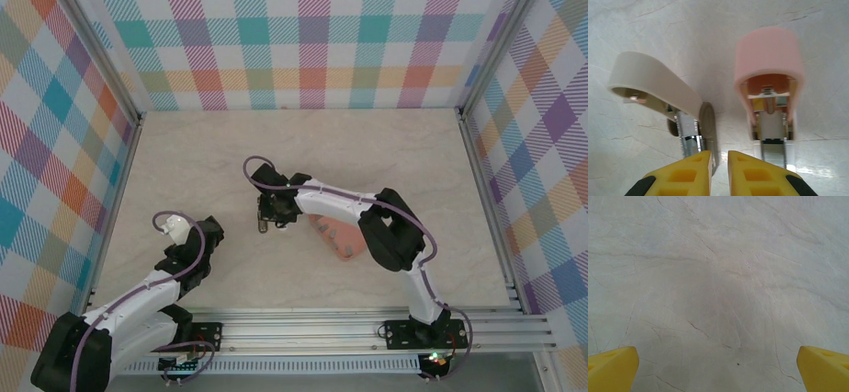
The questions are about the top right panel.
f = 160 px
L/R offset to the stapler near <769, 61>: Right by 1.3 centimeters
